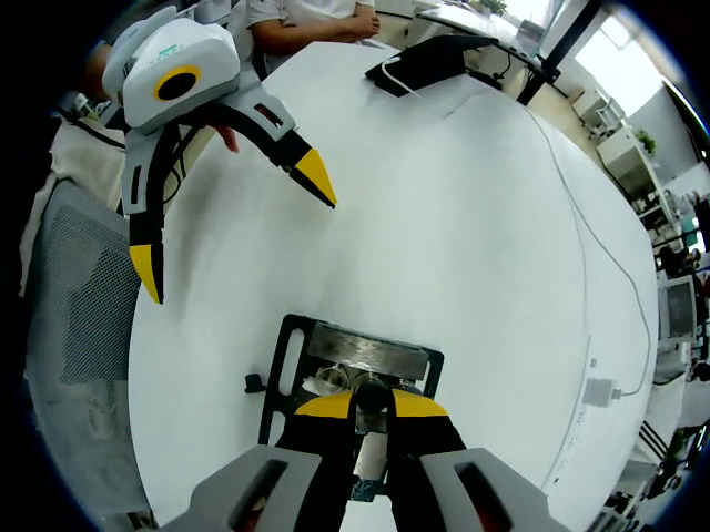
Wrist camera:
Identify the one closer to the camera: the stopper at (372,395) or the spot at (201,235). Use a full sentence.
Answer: Between the stopper at (372,395) and the spot at (201,235), the one more in the foreground is the stopper at (372,395).
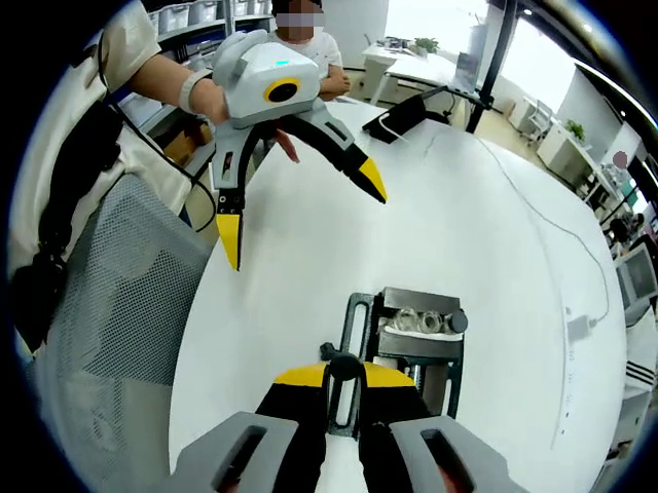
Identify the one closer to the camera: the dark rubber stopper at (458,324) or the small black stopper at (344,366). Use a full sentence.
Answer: Between the dark rubber stopper at (458,324) and the small black stopper at (344,366), the one more in the foreground is the small black stopper.
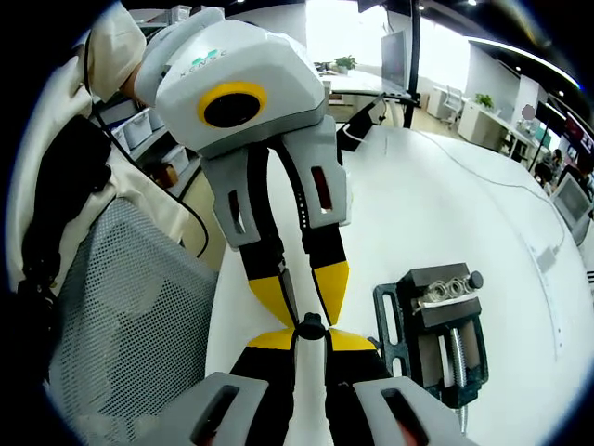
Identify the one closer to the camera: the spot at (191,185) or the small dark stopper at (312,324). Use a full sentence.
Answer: Between the spot at (191,185) and the small dark stopper at (312,324), the one more in the foreground is the small dark stopper at (312,324).
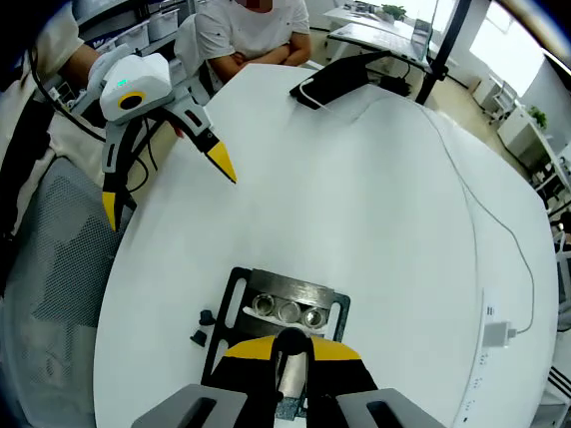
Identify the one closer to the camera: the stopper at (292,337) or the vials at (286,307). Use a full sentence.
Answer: Between the stopper at (292,337) and the vials at (286,307), the one more in the foreground is the stopper.
